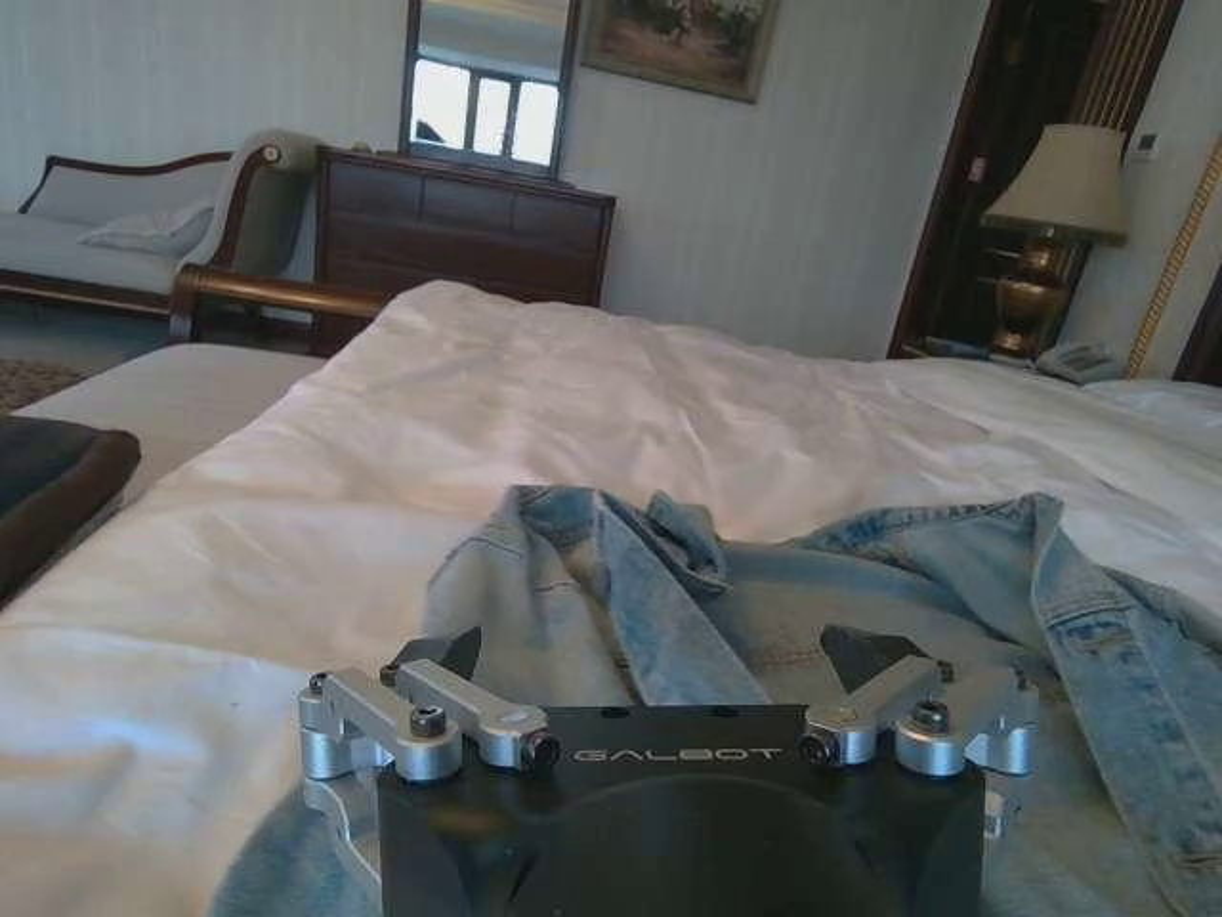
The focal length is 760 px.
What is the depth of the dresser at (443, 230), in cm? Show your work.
Real size ≈ 114.9 cm
Opposite edges: (317, 216), (605, 248)
Size in the image = sqrt((605 - 317)^2 + (248 - 216)^2) = 290 px
Depth = focal length * real size / size in the image = 760 * 114.9 / 290 = 301.1 cm
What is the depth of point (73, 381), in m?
2.486
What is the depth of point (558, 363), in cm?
112.3
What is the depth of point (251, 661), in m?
0.359
